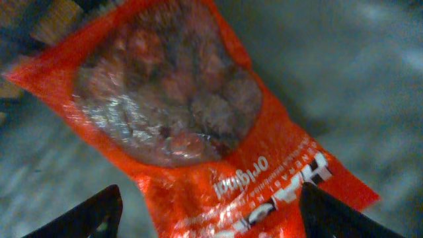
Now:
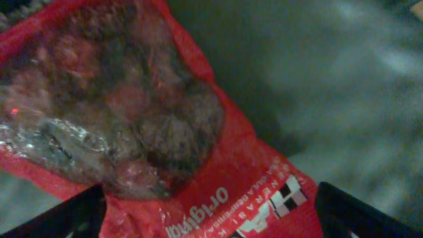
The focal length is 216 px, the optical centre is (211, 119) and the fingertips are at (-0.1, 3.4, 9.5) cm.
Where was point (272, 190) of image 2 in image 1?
[303, 163]
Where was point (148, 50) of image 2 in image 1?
[198, 41]
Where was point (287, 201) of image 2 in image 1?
[314, 176]
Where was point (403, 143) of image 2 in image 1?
[418, 135]
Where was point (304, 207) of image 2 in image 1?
[329, 182]
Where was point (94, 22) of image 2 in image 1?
[158, 19]
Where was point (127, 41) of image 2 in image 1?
[181, 34]
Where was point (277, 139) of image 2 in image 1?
[304, 122]
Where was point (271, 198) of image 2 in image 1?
[302, 170]
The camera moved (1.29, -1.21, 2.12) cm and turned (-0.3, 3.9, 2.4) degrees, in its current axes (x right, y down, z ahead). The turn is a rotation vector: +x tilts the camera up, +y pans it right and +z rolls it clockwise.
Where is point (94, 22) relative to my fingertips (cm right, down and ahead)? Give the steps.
Same point in image 1: (158, 19)
Lens distortion: small
With the camera's turn undone = (158, 19) rotated by (0.3, -3.9, -2.4) degrees = (138, 18)
Disparity in x = 138 - 94 = 44 px
Pixels from centre = 138 - 211 = -73 px
Depth = (focal length * move right - pixels from centre * move ahead) / disparity = (216 * 1.29 - (-73) * 2.12) / 44 = (278.64 - (-154.76)) / 44 = 433.4 / 44 = 9.8 cm
Right of the camera = (x - centre x) * depth / focal length = (94 - 211) * 9.8 / 216 = -5.3 cm
Down from the camera = (y - centre y) * depth / focal length = (22 - 119) * 9.8 / 216 = -4.4 cm
Offset = (right, down, depth) - fingertips = (-5.3, -4.4, 9.8) - (-0.1, 3.4, 9.5) = (-5.2, -7.8, 0.3) cm
Would the fingertips close on that exact spot? no
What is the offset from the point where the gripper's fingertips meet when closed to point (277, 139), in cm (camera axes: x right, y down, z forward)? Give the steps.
Same point in image 1: (304, 122)
Lens distortion: small
With the camera's turn undone = (304, 122) rotated by (0.3, -3.9, -2.4) degrees = (287, 117)
Disparity in y = 117 - 139 = -22 px
Pixels from centre = 117 - 119 = -2 px
Depth = (focal length * move down - pixels from centre * move ahead) / disparity = (216 * (-1.21) - (-2) * 2.12) / (-22) = (-261.36 - (-4.24)) / (-22) = -257.12 / (-22) = 11.7 cm
Right of the camera = (x - centre x) * depth / focal length = (277 - 211) * 11.7 / 216 = 3.6 cm
Down from the camera = (y - centre y) * depth / focal length = (139 - 119) * 11.7 / 216 = 1.1 cm
Offset = (right, down, depth) - fingertips = (3.6, 1.1, 11.7) - (-0.1, 3.4, 9.5) = (3.7, -2.3, 2.2) cm
Would the fingertips close on that exact spot? no
